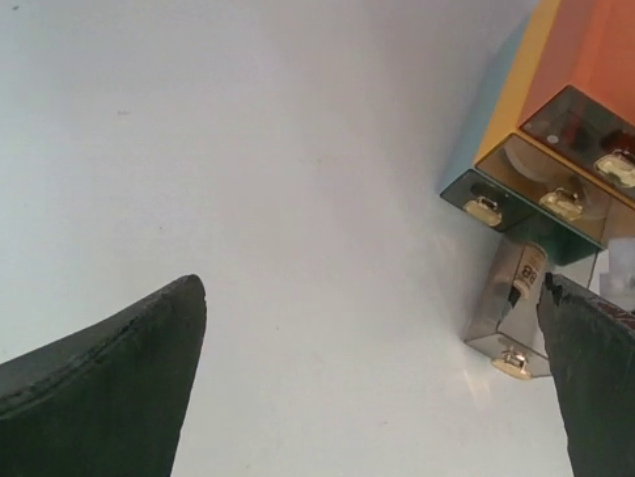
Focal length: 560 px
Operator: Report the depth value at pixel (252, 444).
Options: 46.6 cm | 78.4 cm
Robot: 46.6 cm
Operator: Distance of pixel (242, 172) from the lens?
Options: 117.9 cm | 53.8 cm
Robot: 53.8 cm
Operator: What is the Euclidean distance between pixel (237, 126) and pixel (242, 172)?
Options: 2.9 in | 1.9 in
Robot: 1.9 in
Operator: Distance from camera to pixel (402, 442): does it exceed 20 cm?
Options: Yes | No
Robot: Yes
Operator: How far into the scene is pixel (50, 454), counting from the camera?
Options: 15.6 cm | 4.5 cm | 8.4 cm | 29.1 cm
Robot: 8.4 cm
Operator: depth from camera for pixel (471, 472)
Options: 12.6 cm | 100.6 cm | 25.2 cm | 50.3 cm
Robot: 50.3 cm
